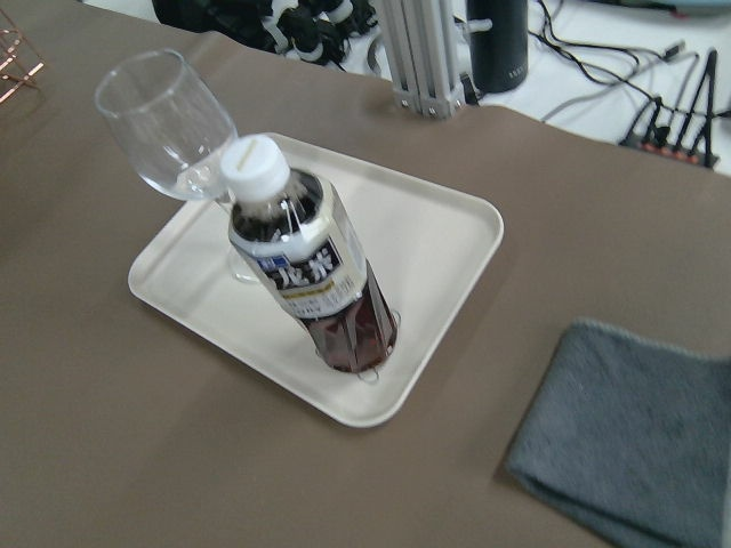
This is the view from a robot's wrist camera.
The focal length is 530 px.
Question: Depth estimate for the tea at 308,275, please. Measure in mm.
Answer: I'd say 289 mm.

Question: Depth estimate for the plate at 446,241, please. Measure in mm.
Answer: I'd say 451 mm.

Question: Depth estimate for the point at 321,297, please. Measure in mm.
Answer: I'd say 308 mm.

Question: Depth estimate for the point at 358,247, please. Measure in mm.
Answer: I'd say 317 mm.

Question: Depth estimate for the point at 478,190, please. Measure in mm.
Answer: I'd say 474 mm.

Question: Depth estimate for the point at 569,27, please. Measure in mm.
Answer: I'd say 723 mm.

